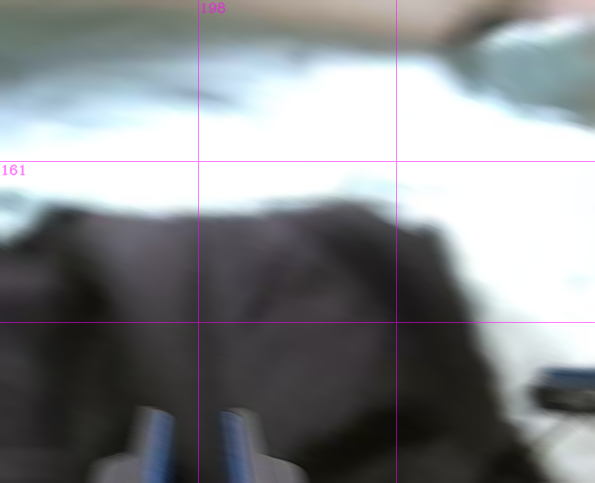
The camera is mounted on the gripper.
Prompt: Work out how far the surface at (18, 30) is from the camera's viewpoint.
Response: Approximately 47.4 cm.

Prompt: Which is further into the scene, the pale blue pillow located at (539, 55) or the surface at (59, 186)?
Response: The pale blue pillow located at (539, 55).

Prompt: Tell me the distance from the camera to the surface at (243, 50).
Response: Approximately 60.8 cm.

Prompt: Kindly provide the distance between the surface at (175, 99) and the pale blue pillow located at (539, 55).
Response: Approximately 69.7 cm.

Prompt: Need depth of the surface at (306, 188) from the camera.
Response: Approximately 48.0 cm.

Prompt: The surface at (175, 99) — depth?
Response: Approximately 50.0 cm.

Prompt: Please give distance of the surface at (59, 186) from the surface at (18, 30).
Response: Approximately 29.7 cm.

